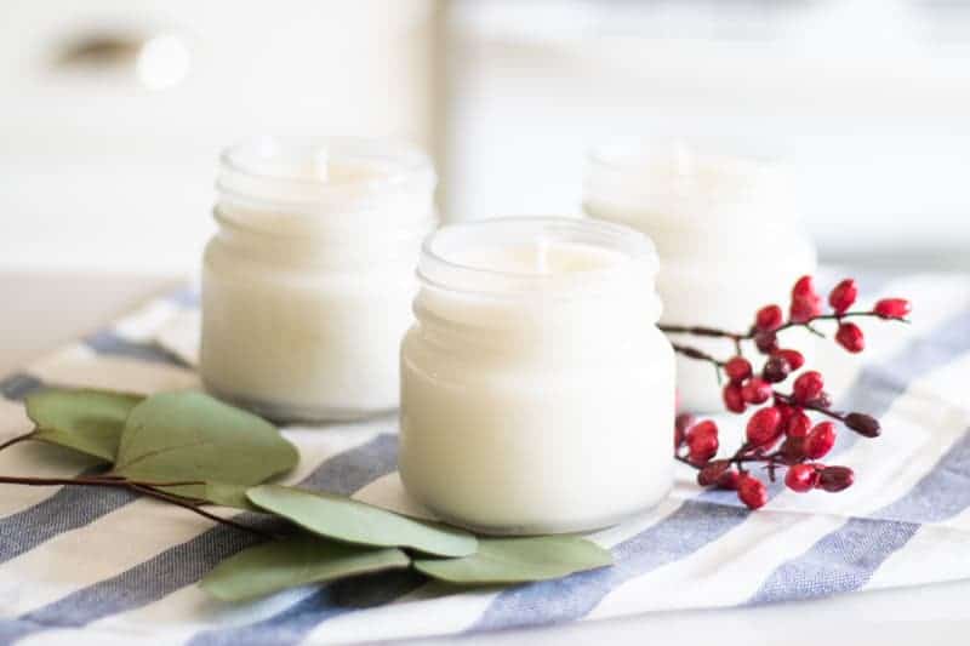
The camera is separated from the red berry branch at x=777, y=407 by 20.6 inches.
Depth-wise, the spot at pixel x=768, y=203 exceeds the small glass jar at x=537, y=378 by 3.9 inches.
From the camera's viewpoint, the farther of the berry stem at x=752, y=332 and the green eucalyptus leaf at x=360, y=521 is the berry stem.
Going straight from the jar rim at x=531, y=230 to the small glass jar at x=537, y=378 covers 2.2 inches.
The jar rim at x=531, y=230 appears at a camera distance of 21.2 inches.
